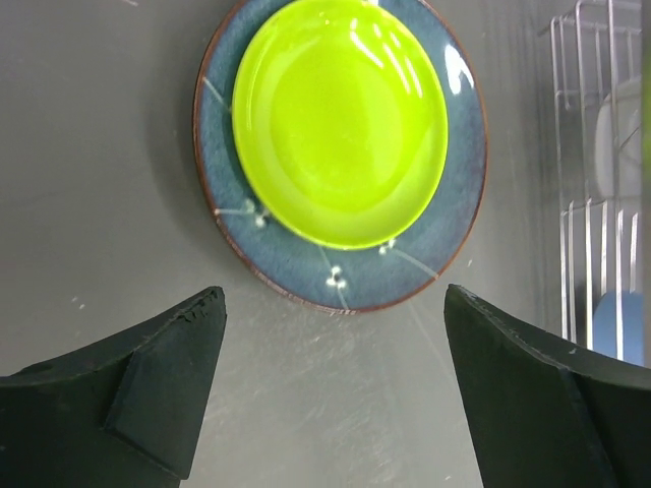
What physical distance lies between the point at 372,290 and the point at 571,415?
0.196 metres

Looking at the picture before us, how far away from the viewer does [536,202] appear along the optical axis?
390mm

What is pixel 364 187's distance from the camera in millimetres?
264

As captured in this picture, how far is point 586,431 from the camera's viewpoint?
0.211 feet

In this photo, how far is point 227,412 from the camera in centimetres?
25.7

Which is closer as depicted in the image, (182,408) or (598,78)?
(182,408)

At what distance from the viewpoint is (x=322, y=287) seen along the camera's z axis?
0.808 feet

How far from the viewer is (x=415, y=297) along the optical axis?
12.82 inches

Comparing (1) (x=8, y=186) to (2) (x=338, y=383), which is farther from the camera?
(2) (x=338, y=383)

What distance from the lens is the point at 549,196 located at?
1.308 feet

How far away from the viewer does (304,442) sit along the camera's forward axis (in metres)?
0.287

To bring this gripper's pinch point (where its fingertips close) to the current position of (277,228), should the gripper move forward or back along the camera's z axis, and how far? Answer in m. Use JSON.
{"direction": "forward", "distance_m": 0.088}

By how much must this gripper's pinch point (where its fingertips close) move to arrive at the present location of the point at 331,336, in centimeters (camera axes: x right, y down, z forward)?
(-0.1, 4.8, 14.1)

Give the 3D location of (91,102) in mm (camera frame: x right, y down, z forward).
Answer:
(-127, -76, 209)

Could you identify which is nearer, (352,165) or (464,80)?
(352,165)

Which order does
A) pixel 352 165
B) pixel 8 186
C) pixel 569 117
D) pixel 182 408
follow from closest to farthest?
pixel 182 408 → pixel 8 186 → pixel 352 165 → pixel 569 117

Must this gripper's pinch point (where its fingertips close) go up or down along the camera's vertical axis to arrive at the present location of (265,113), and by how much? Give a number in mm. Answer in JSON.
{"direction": "up", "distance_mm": 94}

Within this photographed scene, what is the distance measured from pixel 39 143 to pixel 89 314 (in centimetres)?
9.2

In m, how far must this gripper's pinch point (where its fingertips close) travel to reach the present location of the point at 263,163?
0.109

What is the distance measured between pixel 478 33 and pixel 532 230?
190 millimetres

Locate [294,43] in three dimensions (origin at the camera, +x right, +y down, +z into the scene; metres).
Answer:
(-0.021, -0.116, 0.228)

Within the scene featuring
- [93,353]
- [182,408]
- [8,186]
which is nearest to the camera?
[93,353]

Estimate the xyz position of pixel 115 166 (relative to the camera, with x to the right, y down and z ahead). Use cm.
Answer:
(-11.8, -4.3, 21.7)

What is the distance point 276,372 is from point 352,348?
2.42 inches

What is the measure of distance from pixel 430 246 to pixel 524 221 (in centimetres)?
15.3

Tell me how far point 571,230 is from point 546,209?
0.043 metres

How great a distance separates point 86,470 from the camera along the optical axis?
0.071 m
